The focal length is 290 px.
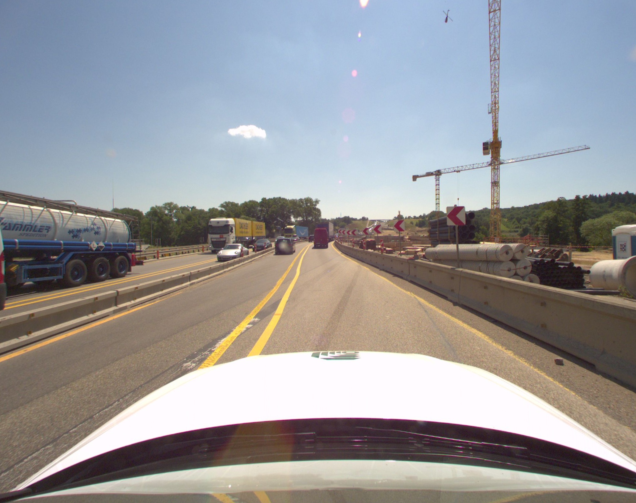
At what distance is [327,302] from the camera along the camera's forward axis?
23.4ft

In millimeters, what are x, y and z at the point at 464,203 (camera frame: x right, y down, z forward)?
(3618, -1158, 6968)

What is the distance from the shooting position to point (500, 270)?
7800 millimetres

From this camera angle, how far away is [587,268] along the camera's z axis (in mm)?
7611

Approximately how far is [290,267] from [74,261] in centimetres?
952

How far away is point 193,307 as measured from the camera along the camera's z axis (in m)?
7.28

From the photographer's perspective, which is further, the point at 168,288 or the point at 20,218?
the point at 168,288

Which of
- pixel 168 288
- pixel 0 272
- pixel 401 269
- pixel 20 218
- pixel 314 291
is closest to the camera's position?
pixel 0 272

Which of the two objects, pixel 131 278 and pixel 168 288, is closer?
pixel 168 288

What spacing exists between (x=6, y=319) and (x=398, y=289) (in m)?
8.17

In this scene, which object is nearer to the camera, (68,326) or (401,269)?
(68,326)

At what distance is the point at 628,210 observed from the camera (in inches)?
2557

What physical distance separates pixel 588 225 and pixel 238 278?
3505 inches

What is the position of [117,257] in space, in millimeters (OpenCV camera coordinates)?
(-9234, 270, 14096)

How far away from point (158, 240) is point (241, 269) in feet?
47.5

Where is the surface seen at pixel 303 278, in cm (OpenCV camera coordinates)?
(-56, 107, 1198)

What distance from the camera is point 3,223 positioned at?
18.4 feet

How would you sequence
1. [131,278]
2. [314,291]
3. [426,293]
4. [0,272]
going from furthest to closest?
[131,278] > [314,291] > [426,293] > [0,272]

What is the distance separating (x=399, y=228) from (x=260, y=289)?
6795 mm

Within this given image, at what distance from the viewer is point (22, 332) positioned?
486 centimetres

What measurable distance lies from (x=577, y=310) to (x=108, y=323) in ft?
25.6

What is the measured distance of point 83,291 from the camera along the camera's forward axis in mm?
10402

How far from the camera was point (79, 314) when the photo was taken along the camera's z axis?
5991 mm
